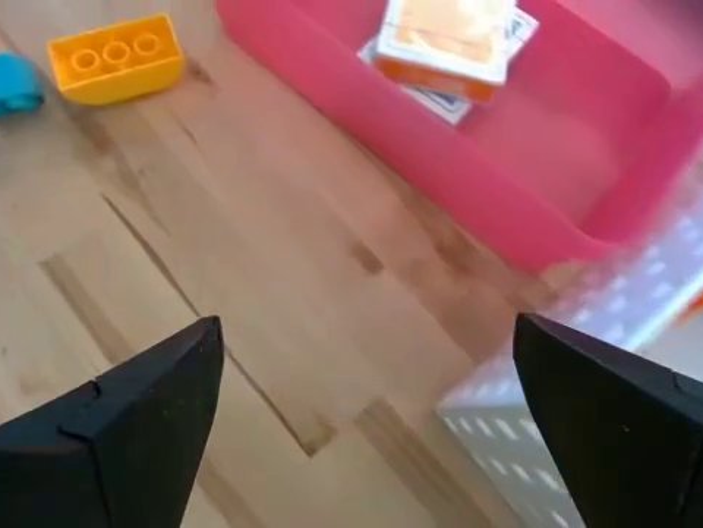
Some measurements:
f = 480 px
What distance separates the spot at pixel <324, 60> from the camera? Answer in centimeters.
21.9 cm.

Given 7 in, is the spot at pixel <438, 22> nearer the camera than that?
No.

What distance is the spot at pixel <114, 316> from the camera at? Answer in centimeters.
22.4 cm.

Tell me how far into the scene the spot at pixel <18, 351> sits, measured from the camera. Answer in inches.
8.5 in.

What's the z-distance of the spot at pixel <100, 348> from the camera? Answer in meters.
0.219 m.

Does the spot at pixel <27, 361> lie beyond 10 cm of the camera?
Yes.

